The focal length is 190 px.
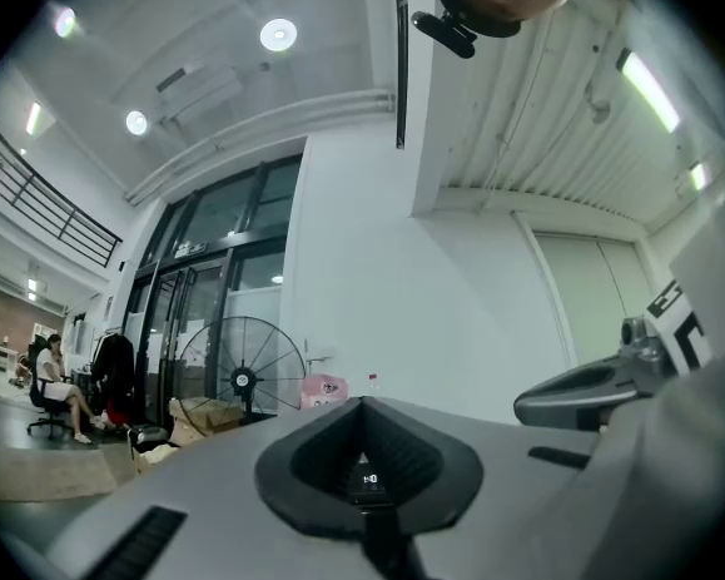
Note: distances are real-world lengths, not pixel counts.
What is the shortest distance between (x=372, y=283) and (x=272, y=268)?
1259 millimetres

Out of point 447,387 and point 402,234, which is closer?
point 447,387

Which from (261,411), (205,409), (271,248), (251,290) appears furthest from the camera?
(271,248)

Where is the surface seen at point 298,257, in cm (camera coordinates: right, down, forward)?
(-54.1, -28.1, 154.7)

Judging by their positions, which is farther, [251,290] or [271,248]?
[271,248]

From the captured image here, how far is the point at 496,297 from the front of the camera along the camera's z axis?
1322 mm

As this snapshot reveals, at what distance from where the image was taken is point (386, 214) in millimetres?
1661

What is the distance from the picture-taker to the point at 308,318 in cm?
133.6

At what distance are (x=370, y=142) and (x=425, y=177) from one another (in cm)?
152.7

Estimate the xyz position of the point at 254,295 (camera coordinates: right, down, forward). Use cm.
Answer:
(-113.9, 4.5, 182.9)

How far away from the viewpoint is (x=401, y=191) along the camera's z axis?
1774 millimetres

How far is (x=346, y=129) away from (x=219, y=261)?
2.642 metres

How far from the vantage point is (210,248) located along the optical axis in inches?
79.16

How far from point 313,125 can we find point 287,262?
275.2cm

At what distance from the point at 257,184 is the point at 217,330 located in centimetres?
233.4

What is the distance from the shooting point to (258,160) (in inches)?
109.24

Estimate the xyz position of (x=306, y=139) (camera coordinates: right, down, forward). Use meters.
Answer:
(-0.915, -2.529, 2.630)

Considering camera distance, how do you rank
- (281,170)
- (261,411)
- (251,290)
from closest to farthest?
(261,411) < (251,290) < (281,170)

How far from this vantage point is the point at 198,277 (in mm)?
1986

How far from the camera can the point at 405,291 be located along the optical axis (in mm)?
1373

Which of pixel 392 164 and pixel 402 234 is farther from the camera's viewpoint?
pixel 392 164

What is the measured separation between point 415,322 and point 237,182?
3755 millimetres

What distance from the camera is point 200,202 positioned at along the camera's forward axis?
2738 millimetres
